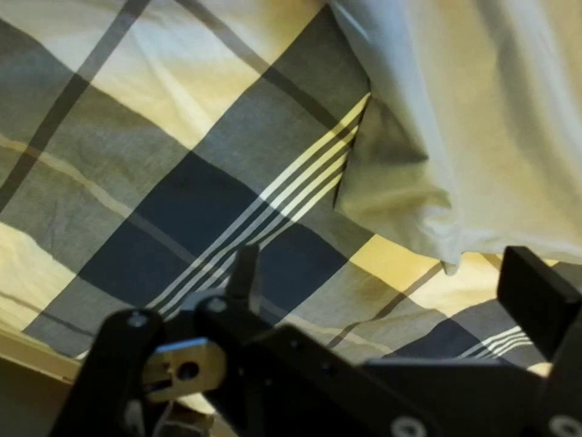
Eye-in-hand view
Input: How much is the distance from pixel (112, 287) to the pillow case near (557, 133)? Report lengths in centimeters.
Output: 37.0 cm
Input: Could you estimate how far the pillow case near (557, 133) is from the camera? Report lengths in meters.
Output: 0.302 m
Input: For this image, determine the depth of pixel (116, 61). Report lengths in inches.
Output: 10.9 in
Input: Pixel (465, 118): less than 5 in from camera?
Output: no
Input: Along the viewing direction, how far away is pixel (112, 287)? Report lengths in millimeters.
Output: 393 mm
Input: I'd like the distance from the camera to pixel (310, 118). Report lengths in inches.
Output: 11.8 in
